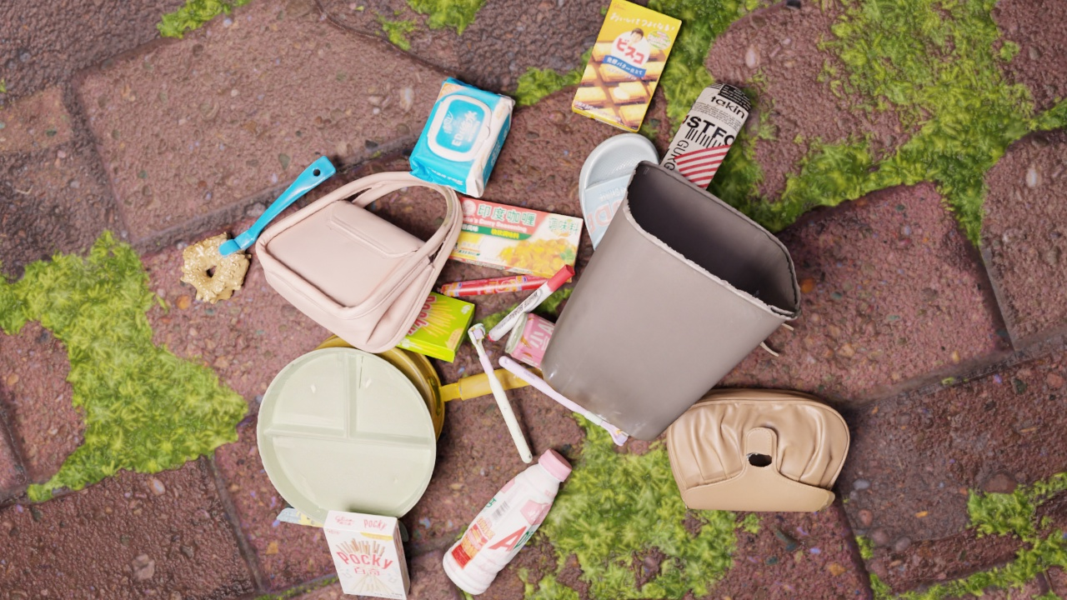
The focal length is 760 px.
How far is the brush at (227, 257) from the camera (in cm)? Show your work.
Edges: (183, 275), (335, 172)
Actual size across the view ≈ 23.1 cm
Apparent size = √((335 − 183)² + (275 − 172)²) = 184 px
Depth = focal length × actual size / apparent size = 760 × 23.1 / 184 = 95.4 cm
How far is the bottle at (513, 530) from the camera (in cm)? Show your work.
Edges: (562, 456), (454, 583)
Actual size across the view ≈ 20.8 cm
Apparent size = √((562 − 454)² + (583 − 456)²) = 167 px
Depth = focal length × actual size / apparent size = 760 × 20.8 / 167 = 94.7 cm
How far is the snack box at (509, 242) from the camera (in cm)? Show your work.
Edges: (461, 229), (578, 250)
Actual size across the view ≈ 14.5 cm
Apparent size = √((578 − 461)² + (250 − 229)²) = 119 px
Depth = focal length × actual size / apparent size = 760 × 14.5 / 119 = 92.6 cm
